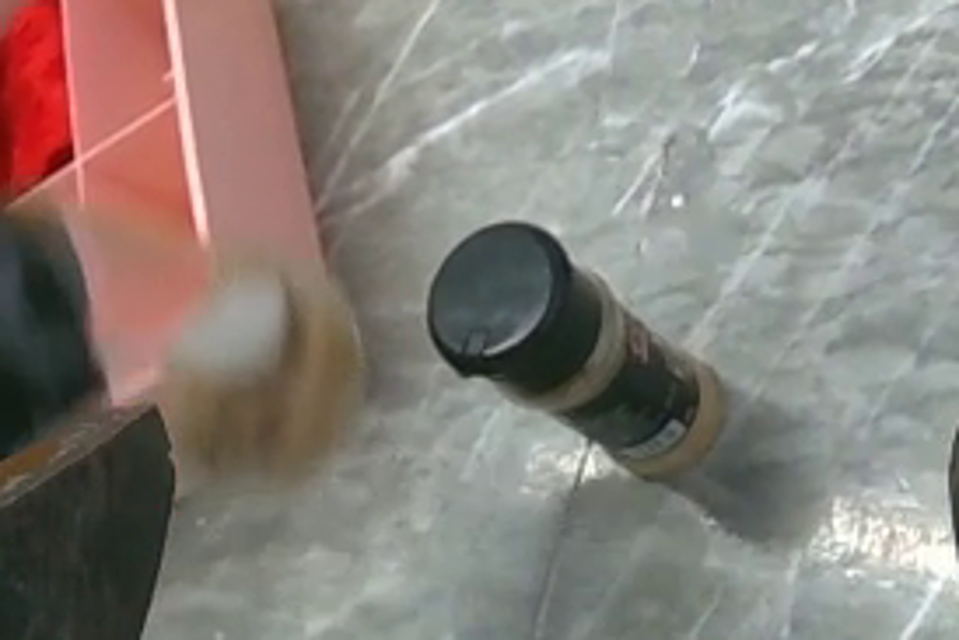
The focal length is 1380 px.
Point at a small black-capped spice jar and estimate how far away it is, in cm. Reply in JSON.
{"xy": [523, 320], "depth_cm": 33.3}
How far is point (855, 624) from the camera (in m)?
0.377
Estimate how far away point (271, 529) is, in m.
0.482
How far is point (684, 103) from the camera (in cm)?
47.0
